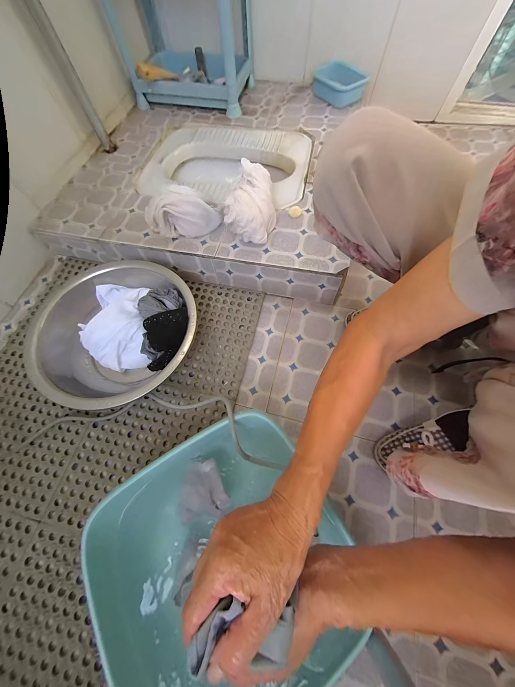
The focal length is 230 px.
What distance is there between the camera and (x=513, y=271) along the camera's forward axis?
148 millimetres

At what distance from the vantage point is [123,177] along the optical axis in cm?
69.8

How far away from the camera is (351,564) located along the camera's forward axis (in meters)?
0.238

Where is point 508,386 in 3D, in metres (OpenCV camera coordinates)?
(0.212, 0.036, 0.199)

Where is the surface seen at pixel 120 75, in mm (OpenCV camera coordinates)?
(-452, -882, 774)

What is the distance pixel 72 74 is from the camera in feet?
1.986

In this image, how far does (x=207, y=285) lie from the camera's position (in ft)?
2.042

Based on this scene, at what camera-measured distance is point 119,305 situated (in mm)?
520

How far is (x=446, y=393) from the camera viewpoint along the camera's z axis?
504mm

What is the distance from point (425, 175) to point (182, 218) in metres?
0.450

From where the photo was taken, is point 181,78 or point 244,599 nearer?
point 244,599

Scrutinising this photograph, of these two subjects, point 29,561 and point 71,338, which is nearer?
point 29,561

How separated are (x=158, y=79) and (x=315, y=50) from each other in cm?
64.0

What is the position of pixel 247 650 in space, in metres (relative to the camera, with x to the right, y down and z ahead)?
(-0.008, 0.226, 0.173)

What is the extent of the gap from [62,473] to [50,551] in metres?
0.123

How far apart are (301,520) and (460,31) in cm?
158.1

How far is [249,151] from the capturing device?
730 millimetres

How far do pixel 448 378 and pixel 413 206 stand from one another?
0.410m

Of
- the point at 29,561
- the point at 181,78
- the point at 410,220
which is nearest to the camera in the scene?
the point at 410,220

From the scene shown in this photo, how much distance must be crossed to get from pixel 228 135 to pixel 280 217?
0.435 m

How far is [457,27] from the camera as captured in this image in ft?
2.736

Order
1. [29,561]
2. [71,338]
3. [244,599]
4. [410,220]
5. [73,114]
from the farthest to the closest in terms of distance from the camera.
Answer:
[73,114] → [71,338] → [29,561] → [410,220] → [244,599]

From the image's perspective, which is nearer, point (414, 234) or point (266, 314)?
point (414, 234)
